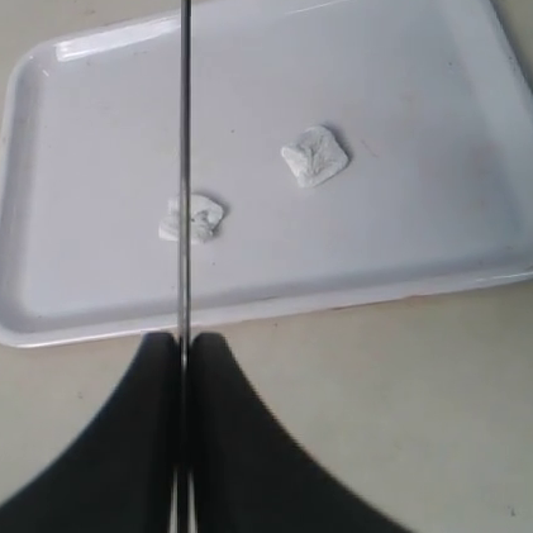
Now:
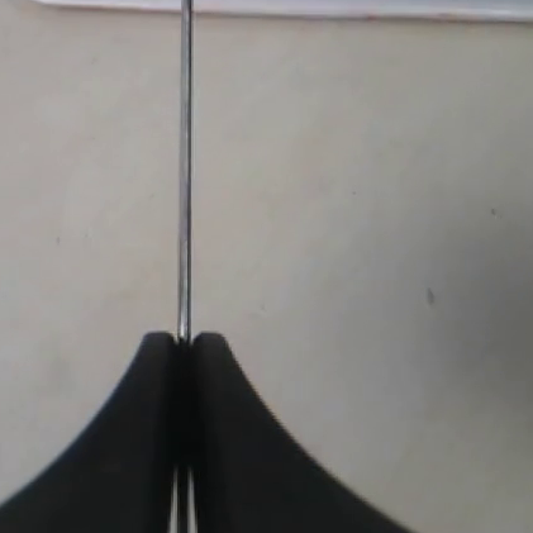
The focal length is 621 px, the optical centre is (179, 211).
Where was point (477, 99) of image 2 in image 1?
[469, 381]
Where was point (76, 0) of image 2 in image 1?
[56, 341]
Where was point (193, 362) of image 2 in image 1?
on the gripper
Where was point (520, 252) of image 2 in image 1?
out of view
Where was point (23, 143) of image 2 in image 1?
hidden
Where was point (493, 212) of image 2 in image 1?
[518, 518]
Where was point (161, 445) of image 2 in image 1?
on the gripper
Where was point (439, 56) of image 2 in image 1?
[419, 336]
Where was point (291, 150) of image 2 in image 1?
hidden
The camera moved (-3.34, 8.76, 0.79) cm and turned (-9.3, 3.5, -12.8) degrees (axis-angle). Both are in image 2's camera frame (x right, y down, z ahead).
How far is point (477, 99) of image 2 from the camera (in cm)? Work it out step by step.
Same point in image 1: (469, 381)
Lens distortion: small
With the camera's turn undone = (469, 381) rotated by (9.3, -3.5, 12.8) degrees = (384, 326)
Parallax in y = 326 - 99 = 227 px
Pixels from centre = 326 - 211 = 115 px
Depth = (focal length · move down - pixels from centre · move ahead) / parallax = (621 · 8.76 - 115 · 0.79) / 227 = (5439.96 - 90.85) / 227 = 5349.11 / 227 = 23.6 cm
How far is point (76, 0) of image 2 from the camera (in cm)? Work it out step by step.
Same point in image 1: (56, 341)
Lens distortion: small
With the camera's turn undone = (56, 341) rotated by (9.3, -3.5, 12.8) degrees = (4, 206)
Parallax in y = 206 - 0 = 206 px
Pixels from centre = 206 - 211 = -5 px
Depth = (focal length · move down - pixels from centre · move ahead) / parallax = (621 · 8.76 - (-5) · 0.79) / 206 = (5439.96 - (-3.95)) / 206 = 5443.91 / 206 = 26.4 cm
